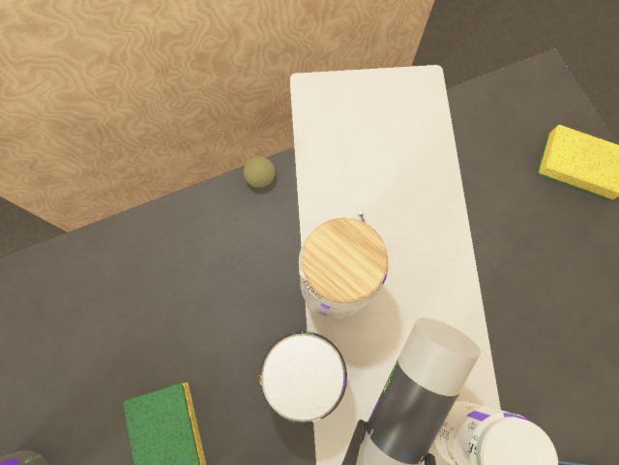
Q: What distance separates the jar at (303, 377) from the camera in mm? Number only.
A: 448
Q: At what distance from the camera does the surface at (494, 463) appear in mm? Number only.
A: 386
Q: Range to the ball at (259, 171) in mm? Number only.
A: 573
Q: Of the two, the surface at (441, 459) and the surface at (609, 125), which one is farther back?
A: surface at (609, 125)
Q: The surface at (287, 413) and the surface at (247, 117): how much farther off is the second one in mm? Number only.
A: 626
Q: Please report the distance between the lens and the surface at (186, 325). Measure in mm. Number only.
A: 560
